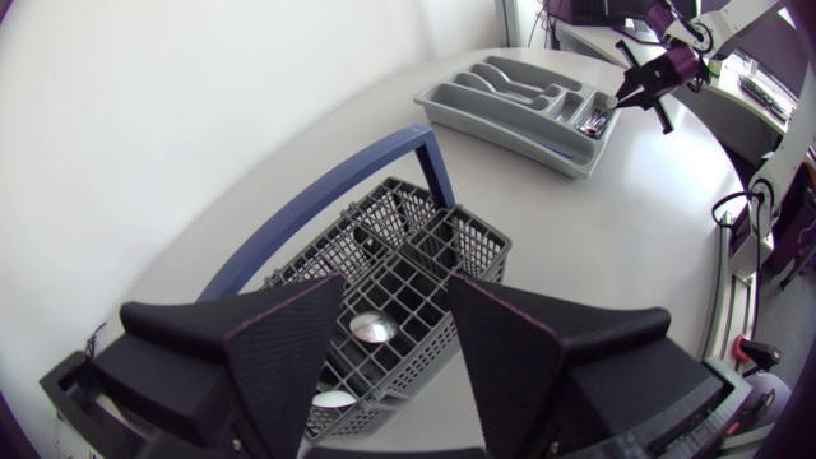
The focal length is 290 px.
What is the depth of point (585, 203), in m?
0.35
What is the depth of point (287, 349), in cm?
6.0
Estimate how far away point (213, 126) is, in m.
0.54
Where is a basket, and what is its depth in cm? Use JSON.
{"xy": [409, 247], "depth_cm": 23.5}
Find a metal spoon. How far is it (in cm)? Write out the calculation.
Pixel: (372, 325)
Edges: (349, 327), (397, 327)
Size in the image = 397 - 349 = 48 px
Physical size: about 3.1 cm
Distance from the camera = focal length * physical size / size in the image = 290 * 3.1 / 48 = 18.7 cm
